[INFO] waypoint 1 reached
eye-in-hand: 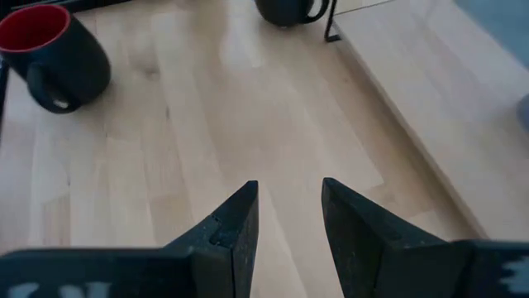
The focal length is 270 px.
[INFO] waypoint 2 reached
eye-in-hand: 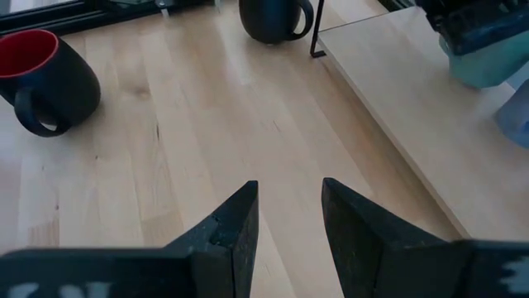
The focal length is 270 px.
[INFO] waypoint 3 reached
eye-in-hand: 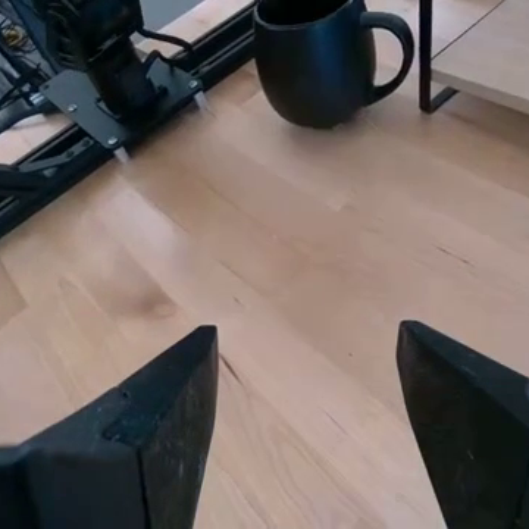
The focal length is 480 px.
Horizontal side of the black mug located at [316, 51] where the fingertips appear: left
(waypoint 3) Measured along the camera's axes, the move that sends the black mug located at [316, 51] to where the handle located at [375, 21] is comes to 0.05 m right, 0.02 m up and 0.00 m forward.
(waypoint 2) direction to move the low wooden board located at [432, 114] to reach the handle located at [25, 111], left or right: left
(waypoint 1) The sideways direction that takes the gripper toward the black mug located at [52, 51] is left.
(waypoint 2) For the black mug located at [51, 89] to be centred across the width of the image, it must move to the right.
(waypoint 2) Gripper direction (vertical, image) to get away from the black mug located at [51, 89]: down.
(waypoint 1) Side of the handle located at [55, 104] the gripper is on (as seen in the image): right
